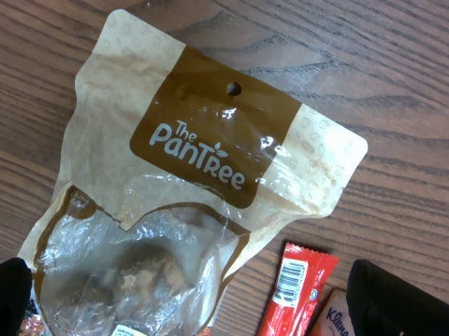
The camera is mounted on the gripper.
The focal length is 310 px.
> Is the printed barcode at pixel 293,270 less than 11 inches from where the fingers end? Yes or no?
Yes
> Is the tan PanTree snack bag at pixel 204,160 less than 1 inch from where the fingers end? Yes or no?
No
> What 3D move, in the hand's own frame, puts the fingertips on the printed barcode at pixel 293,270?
Right by 2.7 inches; down by 2.7 inches; forward by 2.8 inches
